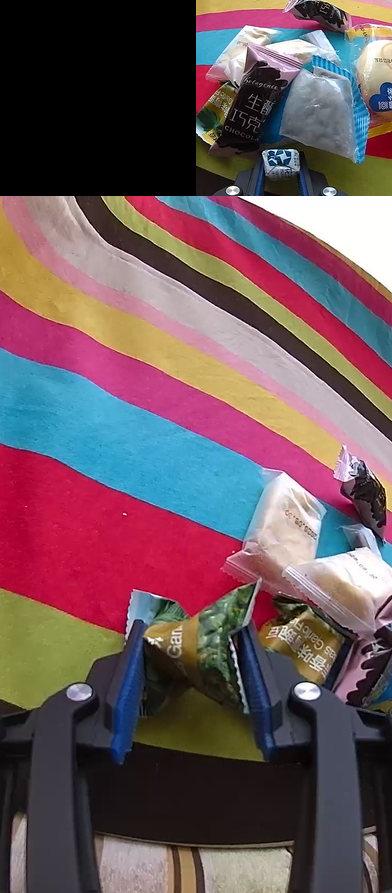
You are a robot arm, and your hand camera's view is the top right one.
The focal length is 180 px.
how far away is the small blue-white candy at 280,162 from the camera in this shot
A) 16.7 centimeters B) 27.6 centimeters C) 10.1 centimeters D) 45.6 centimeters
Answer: C
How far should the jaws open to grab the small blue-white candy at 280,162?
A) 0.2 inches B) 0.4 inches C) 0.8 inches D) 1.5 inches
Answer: C
